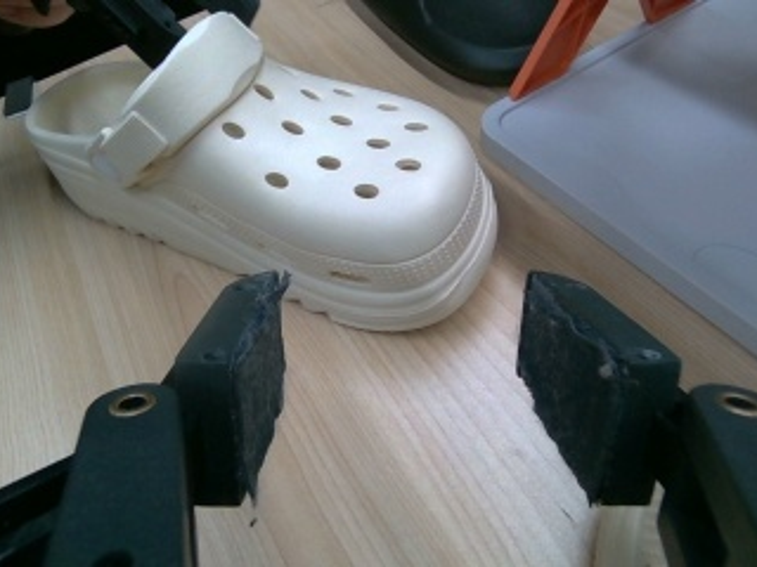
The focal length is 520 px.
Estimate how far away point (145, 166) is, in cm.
21.3
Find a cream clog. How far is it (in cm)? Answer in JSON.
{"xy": [268, 166], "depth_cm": 19.7}
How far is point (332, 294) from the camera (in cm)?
21.8
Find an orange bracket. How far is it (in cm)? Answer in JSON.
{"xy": [561, 43], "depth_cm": 27.5}
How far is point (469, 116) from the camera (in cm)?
30.0
